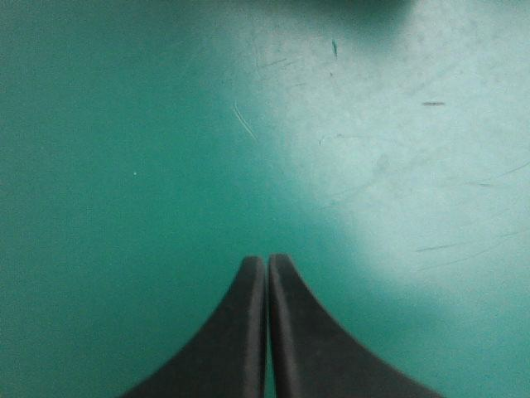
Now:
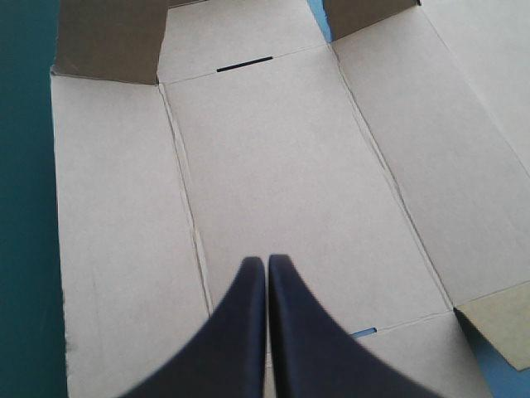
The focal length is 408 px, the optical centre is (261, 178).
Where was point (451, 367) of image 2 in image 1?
out of view
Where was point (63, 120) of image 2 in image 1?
out of view
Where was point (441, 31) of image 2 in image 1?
out of view
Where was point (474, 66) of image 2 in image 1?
out of view
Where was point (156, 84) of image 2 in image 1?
out of view
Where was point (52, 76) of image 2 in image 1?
out of view
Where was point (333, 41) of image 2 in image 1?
out of view
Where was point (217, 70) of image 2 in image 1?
out of view
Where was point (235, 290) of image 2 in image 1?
on the gripper
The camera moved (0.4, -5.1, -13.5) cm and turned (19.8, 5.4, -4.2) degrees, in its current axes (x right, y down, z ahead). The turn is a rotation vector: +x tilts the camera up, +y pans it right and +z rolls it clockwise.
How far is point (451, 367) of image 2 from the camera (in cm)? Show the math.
In image 1: out of view, so can't triangulate
Estimated depth: about 29.5 cm
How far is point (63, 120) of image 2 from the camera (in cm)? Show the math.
In image 1: out of view, so can't triangulate
Estimated depth: about 36.3 cm
